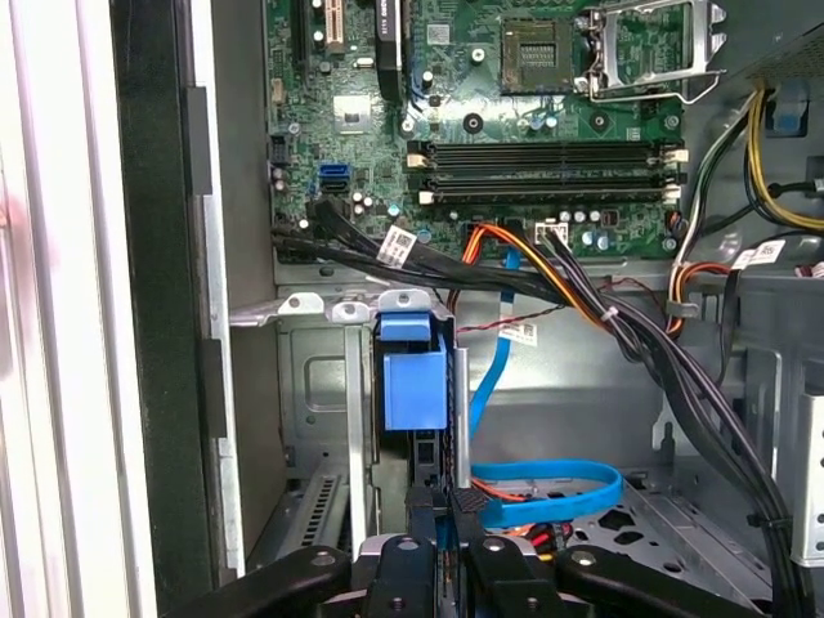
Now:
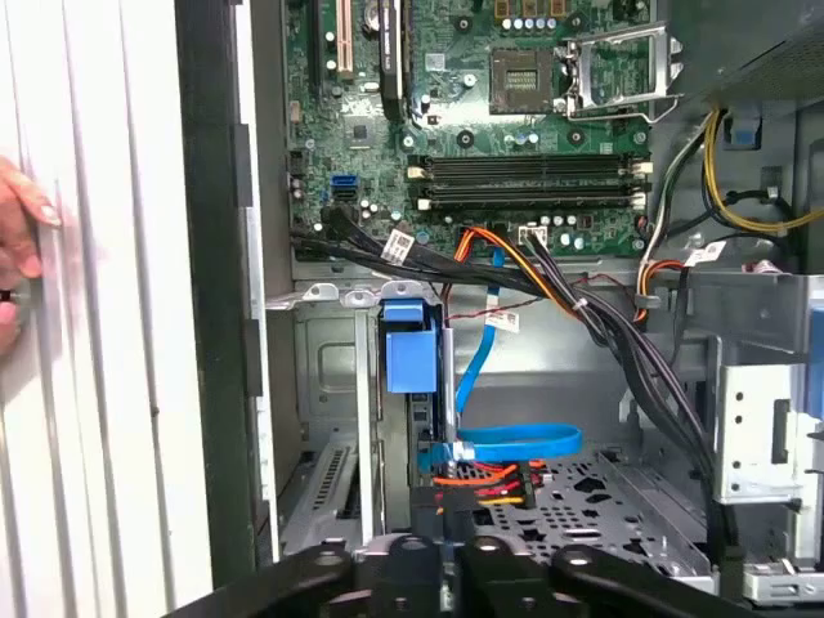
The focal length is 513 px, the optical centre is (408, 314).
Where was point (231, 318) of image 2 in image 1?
[184, 336]
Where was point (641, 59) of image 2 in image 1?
[674, 32]
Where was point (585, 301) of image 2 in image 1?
[615, 311]
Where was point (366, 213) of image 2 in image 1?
[359, 207]
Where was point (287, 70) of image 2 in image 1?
[268, 43]
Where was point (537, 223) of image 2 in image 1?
[556, 219]
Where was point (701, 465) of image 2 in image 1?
[765, 511]
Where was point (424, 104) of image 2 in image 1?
[425, 83]
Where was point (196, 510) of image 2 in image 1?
hidden
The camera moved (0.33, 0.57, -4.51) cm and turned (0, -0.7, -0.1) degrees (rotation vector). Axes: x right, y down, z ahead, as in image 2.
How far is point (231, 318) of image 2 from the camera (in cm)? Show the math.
In image 1: (184, 336)
Lens distortion: small
With the camera's turn undone = (184, 336) rotated by (0, 0.7, 0.1) degrees = (191, 336)
Disparity in x = 191 - 231 = -40 px
Pixels from centre = 191 - 408 = -217 px
Depth = (focal length · move right - pixels from centre · move ahead) / disparity = (513 · 0.33 - (-217) · (-4.51)) / (-40) = (169.29 - 978.67) / (-40) = -809.38 / (-40) = 20.2 cm
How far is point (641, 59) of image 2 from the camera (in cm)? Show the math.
In image 1: (674, 32)
Lens distortion: small
With the camera's turn undone = (674, 32) rotated by (0, 0.7, 0.1) degrees = (683, 31)
Disparity in x = 683 - 641 = 42 px
Pixels from centre = 683 - 408 = 275 px
Depth = (focal length · move right - pixels from centre · move ahead) / disparity = (513 · 0.33 - 275 · (-4.51)) / 42 = (169.29 - (-1240.25)) / 42 = 1409.54 / 42 = 33.6 cm
